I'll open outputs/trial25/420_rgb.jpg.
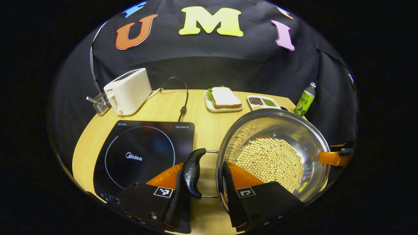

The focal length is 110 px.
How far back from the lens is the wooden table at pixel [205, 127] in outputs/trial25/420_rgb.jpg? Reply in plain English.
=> In camera coordinates, the wooden table at pixel [205, 127] in outputs/trial25/420_rgb.jpg has a depth of 31.4 cm.
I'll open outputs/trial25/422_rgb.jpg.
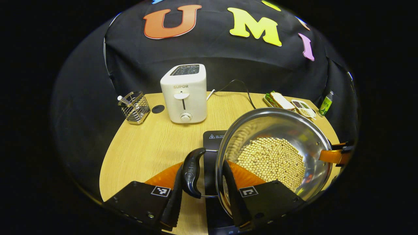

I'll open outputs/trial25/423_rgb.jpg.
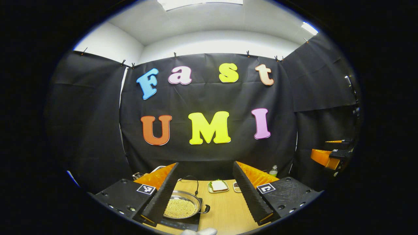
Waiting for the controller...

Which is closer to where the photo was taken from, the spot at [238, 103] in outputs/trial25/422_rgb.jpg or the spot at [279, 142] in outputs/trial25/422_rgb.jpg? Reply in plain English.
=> Checking the spot at [238, 103] in outputs/trial25/422_rgb.jpg against the spot at [279, 142] in outputs/trial25/422_rgb.jpg, the one with less depth is the spot at [279, 142] in outputs/trial25/422_rgb.jpg.
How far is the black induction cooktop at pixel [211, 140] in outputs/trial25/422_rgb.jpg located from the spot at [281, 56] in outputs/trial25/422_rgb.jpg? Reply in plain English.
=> The vector from the black induction cooktop at pixel [211, 140] in outputs/trial25/422_rgb.jpg to the spot at [281, 56] in outputs/trial25/422_rgb.jpg has a length of 67.1 cm.
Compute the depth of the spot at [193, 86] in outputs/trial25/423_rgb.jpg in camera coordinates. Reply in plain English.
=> Seen from the camera, the spot at [193, 86] in outputs/trial25/423_rgb.jpg lies at a depth of 85.3 cm.
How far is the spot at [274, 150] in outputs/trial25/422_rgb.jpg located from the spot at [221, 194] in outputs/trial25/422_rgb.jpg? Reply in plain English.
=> The spot at [274, 150] in outputs/trial25/422_rgb.jpg and the spot at [221, 194] in outputs/trial25/422_rgb.jpg sit about 15.5 cm from each other.
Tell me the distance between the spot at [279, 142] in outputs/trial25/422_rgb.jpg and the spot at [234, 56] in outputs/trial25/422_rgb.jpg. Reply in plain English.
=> distance from the spot at [279, 142] in outputs/trial25/422_rgb.jpg to the spot at [234, 56] in outputs/trial25/422_rgb.jpg is roughly 47.1 cm
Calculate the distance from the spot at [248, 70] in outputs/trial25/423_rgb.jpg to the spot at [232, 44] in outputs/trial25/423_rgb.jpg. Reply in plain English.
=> From the spot at [248, 70] in outputs/trial25/423_rgb.jpg to the spot at [232, 44] in outputs/trial25/423_rgb.jpg it is 47.0 cm.
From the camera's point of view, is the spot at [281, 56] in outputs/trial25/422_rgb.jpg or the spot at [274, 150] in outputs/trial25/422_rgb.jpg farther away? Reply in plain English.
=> Between the spot at [274, 150] in outputs/trial25/422_rgb.jpg and the spot at [281, 56] in outputs/trial25/422_rgb.jpg, the one lying at greater depth is the spot at [281, 56] in outputs/trial25/422_rgb.jpg.
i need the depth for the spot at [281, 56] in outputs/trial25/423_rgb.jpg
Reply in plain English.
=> The depth at the spot at [281, 56] in outputs/trial25/423_rgb.jpg is 87.5 cm.
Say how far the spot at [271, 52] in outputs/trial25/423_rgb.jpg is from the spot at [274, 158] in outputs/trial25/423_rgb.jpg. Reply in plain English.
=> The spot at [271, 52] in outputs/trial25/423_rgb.jpg and the spot at [274, 158] in outputs/trial25/423_rgb.jpg sit about 143.4 cm from each other.
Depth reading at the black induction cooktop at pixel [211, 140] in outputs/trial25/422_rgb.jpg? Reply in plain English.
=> The camera is separated from the black induction cooktop at pixel [211, 140] in outputs/trial25/422_rgb.jpg by 21.5 cm.
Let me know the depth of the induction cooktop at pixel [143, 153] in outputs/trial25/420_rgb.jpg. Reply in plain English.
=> The induction cooktop at pixel [143, 153] in outputs/trial25/420_rgb.jpg is at a depth of 18.0 cm.
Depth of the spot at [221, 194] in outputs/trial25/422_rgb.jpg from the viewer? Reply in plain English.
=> The estimated depth of the spot at [221, 194] in outputs/trial25/422_rgb.jpg from the camera is 8.7 cm.
